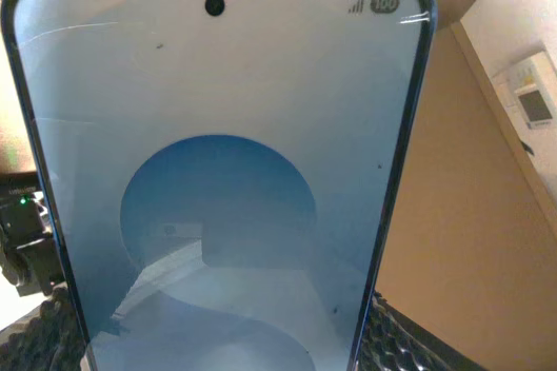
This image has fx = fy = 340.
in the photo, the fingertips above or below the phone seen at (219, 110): below
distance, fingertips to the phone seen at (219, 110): 2.2 inches
